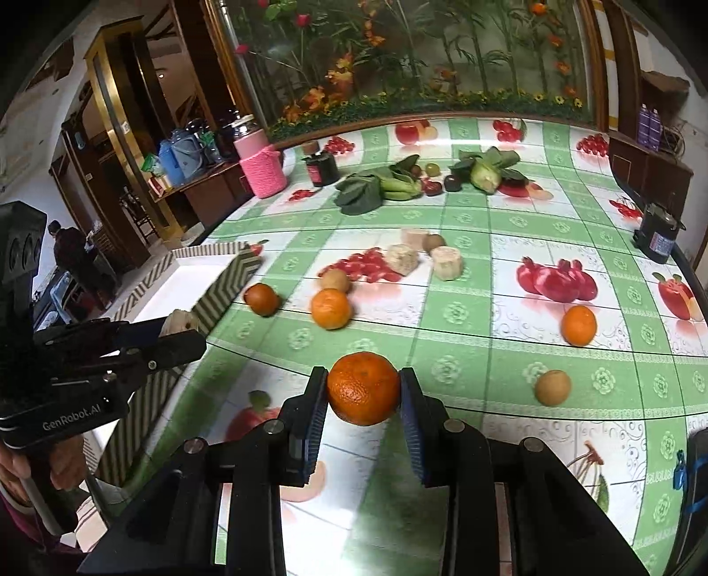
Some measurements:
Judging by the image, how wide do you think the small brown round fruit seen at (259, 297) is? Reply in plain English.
To fit around the small brown round fruit seen at (259, 297), the fingers should spread 3 centimeters.
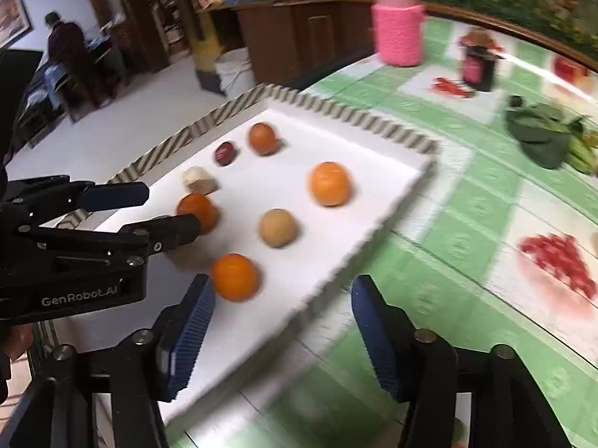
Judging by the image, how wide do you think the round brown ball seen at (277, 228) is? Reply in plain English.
To fit around the round brown ball seen at (277, 228), the fingers should spread 3 centimeters.
